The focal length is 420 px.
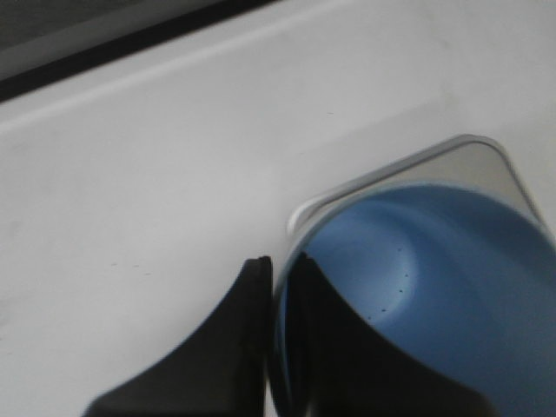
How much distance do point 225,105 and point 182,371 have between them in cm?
25.2

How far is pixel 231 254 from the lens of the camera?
27.9 centimetres

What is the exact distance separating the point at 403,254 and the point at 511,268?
4.0 cm

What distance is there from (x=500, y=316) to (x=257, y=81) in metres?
0.217

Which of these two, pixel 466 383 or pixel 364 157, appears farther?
pixel 364 157

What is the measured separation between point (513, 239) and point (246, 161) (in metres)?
0.175

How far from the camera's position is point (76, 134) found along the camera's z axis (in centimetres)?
29.1

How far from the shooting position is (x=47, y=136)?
0.290 meters

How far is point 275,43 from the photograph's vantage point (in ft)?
1.031

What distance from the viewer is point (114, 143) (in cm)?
29.1

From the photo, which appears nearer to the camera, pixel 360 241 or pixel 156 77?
pixel 360 241

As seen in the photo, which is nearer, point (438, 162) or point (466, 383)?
point (466, 383)

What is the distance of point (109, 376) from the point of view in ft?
0.850

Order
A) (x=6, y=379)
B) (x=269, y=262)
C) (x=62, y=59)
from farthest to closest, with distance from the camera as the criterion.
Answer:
(x=62, y=59), (x=6, y=379), (x=269, y=262)

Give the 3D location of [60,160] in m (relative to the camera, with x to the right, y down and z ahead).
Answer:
(-0.146, -0.019, 0.287)

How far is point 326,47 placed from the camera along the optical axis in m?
0.315

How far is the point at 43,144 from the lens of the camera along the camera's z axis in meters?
0.288

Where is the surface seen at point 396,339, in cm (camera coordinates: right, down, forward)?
(4.9, 6.2, 17.8)

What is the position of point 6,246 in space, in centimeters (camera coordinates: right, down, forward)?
(-17.3, 3.6, 27.2)

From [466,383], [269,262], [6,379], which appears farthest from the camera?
[6,379]

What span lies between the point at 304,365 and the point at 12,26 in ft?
0.795

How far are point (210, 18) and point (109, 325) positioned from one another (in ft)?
0.738

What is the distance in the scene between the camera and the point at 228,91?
304 millimetres
